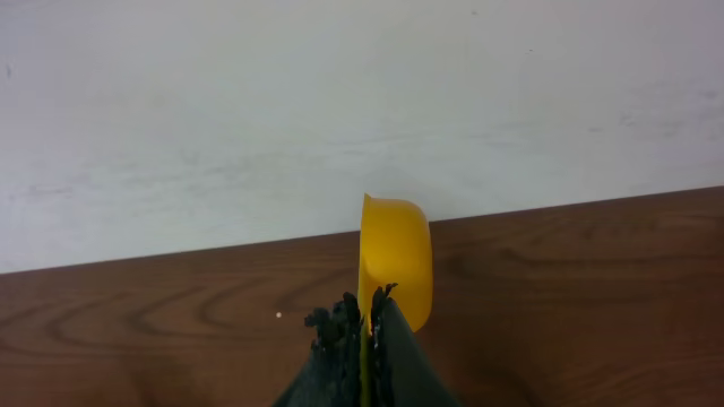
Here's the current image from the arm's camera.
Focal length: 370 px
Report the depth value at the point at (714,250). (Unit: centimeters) I'd estimate 45.8 cm.
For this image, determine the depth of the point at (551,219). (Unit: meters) Roughly 0.523 m.
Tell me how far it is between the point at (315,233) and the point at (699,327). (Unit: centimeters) Best guess: 46.8 cm.
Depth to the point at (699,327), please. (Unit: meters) It's about 0.395 m away.
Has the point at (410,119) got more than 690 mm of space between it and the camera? nope
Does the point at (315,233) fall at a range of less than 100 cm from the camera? yep
